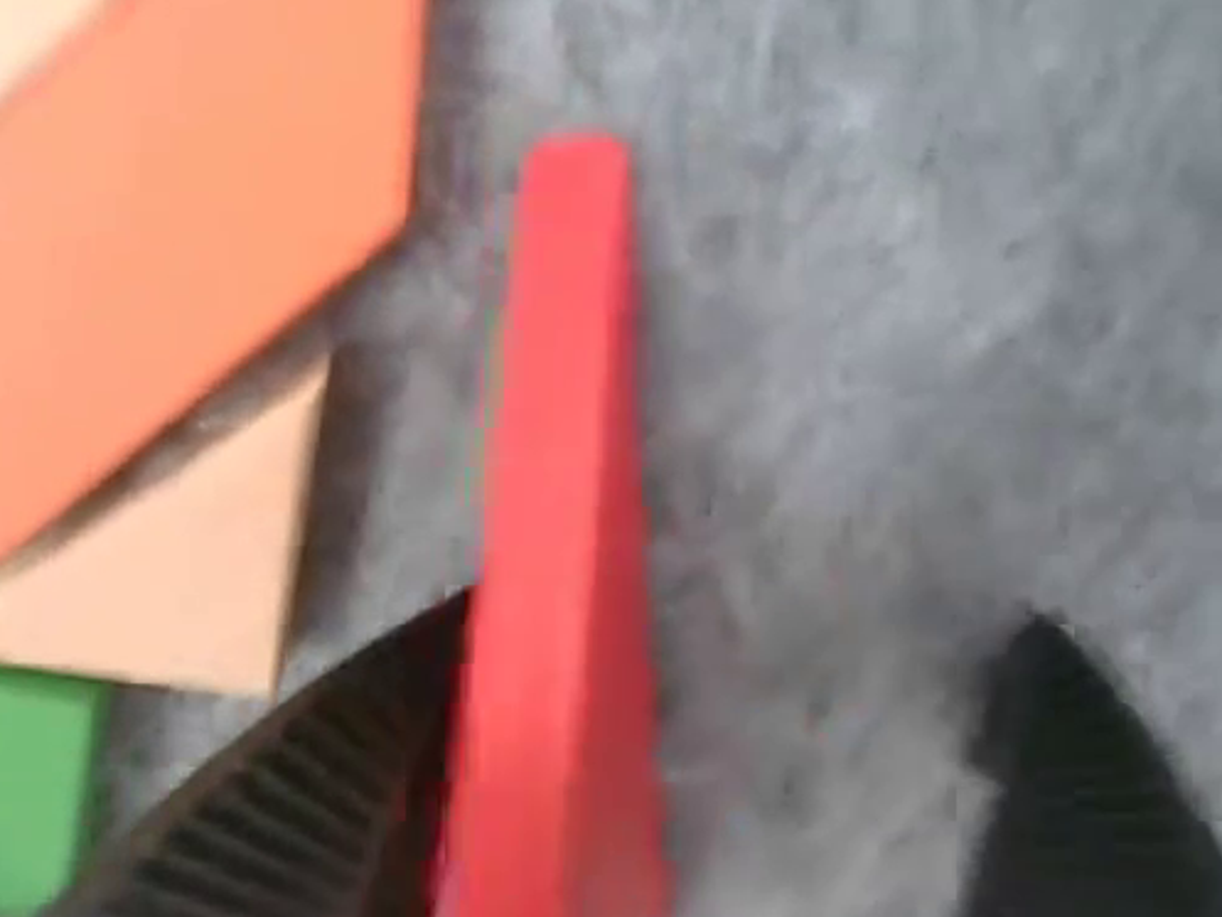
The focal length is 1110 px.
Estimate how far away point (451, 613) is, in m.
0.11
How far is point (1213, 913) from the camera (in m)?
0.08
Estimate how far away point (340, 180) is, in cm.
8.7
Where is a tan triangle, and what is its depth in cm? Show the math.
Pixel: (168, 554)
Edges: (116, 506), (236, 692)
Apparent size = √((236 − 116)² + (692 − 506)²) = 221 px
Physical size ≈ 2.2 cm
Distance from the camera = focal length × physical size ÷ apparent size = 1110 × 2.2 ÷ 221 = 11.0 cm
